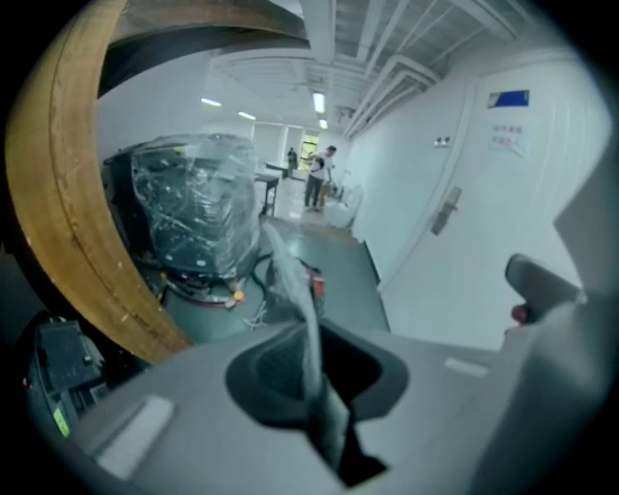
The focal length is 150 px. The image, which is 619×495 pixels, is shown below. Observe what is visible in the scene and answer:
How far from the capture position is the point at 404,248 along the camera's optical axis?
1128 mm

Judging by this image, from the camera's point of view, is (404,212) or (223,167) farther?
(404,212)

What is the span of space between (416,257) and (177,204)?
1.502m

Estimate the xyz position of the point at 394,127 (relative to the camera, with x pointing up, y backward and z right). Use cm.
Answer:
(184.3, -165.0, 127.7)

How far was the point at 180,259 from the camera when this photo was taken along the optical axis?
0.693 metres

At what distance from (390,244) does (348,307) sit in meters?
0.789

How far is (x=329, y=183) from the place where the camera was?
3503 mm

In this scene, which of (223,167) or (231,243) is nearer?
(223,167)

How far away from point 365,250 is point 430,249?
1.262 m

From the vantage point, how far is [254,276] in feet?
3.925

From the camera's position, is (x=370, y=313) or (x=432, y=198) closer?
(x=432, y=198)

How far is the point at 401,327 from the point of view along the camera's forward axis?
0.914m

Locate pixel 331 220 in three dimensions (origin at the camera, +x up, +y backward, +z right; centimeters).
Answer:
(58.7, -306.9, 45.7)

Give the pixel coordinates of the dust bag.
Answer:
(296, 300)

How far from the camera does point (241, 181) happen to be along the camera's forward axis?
713mm

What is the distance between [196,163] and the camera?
0.442 m

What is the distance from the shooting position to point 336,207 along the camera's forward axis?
2.938 m

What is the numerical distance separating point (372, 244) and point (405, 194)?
0.762m
